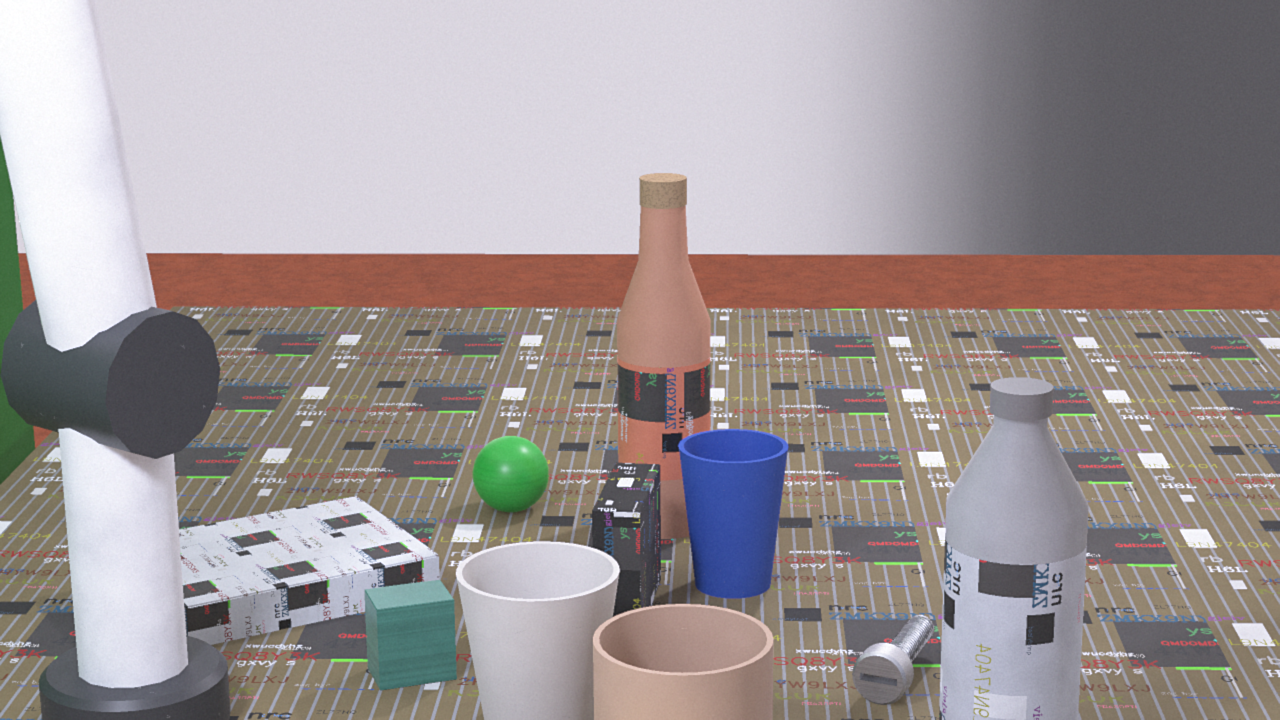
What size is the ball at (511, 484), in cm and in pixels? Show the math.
Actual size: about 4.9 cm
Edge pixels: (511, 436), (511, 511)
Apparent size = 511 - 436 = 75 px
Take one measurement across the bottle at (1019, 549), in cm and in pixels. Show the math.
Actual size: about 6.7 cm
Edge pixels: (945, 547), (1085, 552)
Apparent size = sqrt((1085 - 945)^2 + (552 - 547)^2) = 140 px
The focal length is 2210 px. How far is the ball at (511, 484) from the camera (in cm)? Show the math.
Distance from the camera = focal length * actual size / apparent size = 2210 * 4.9 / 75 = 144.4 cm
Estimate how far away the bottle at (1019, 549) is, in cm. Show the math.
Distance from the camera = focal length * actual size / apparent size = 2210 * 6.7 / 140 = 105.8 cm
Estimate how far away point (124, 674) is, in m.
1.126
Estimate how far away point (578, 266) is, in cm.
561.5
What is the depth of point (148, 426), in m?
1.084
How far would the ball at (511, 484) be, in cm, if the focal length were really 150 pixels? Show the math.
Distance from the camera = focal length * actual size / apparent size = 150 * 4.9 / 75 = 9.8 cm
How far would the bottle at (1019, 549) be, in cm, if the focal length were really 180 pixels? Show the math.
Distance from the camera = focal length * actual size / apparent size = 180 * 6.7 / 140 = 8.6 cm
